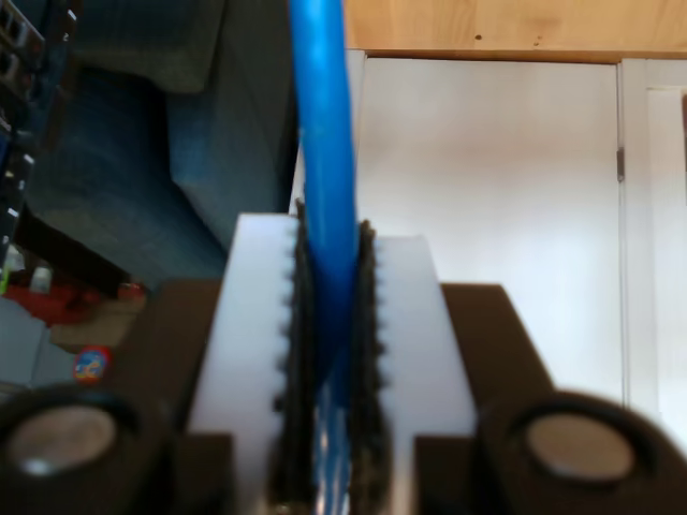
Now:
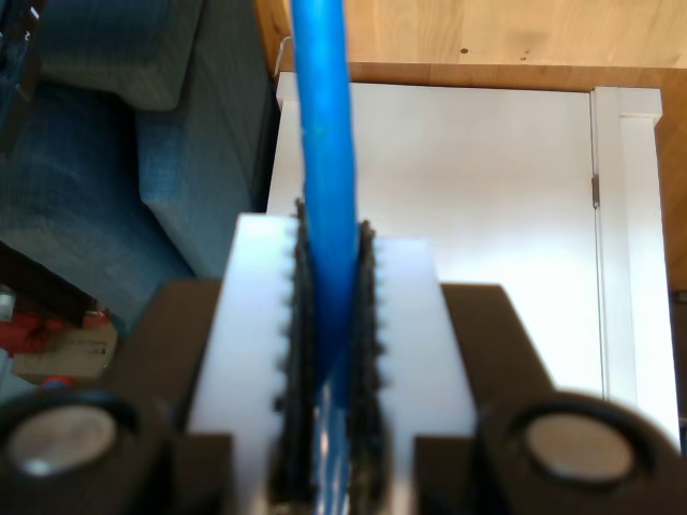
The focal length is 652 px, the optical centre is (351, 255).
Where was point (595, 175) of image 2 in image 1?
[620, 148]
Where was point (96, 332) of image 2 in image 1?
[130, 303]
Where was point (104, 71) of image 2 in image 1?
[135, 56]
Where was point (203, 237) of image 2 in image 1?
[231, 215]
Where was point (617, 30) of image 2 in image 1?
[627, 16]
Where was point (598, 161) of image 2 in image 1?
[624, 134]
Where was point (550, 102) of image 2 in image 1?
[576, 76]
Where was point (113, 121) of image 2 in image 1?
[144, 105]
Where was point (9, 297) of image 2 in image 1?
[46, 271]
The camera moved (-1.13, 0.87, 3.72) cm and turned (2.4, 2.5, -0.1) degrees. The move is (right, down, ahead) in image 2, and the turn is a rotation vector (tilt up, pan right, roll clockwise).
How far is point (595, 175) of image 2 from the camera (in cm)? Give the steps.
In image 1: (620, 148)
Lens distortion: small
With the camera's turn undone = (620, 148) rotated by (-2.4, -2.5, 0.1) degrees = (586, 178)
Parallax in x = 586 - 595 = -9 px, too small to triangulate
Depth by eye ≈ 176.0 cm
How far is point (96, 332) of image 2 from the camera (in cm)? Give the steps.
In image 1: (130, 303)
Lens distortion: small
With the camera's turn undone = (130, 303) rotated by (-2.4, -2.5, 0.1) degrees = (97, 331)
Parallax in x = 97 - 96 = 1 px, too small to triangulate
Depth by eye ≈ 273.1 cm
